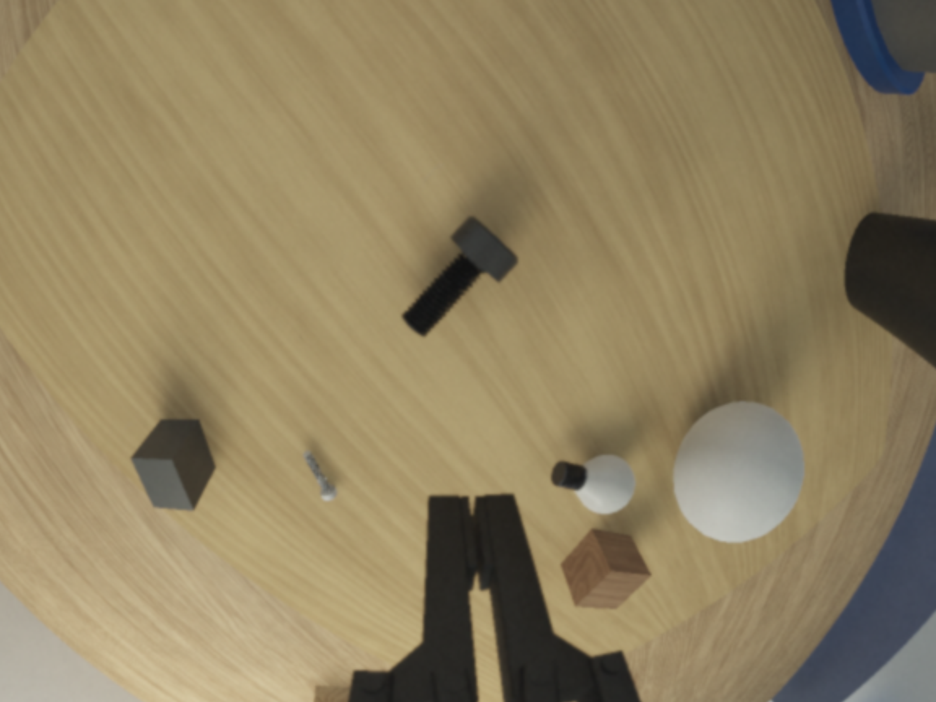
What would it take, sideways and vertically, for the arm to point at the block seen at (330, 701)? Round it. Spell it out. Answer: nine centimetres left, twenty-nine centimetres down
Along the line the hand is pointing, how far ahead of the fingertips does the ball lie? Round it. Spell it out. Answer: two centimetres
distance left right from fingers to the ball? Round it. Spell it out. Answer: eleven centimetres right
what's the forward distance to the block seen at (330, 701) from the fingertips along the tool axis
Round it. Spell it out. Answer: three centimetres
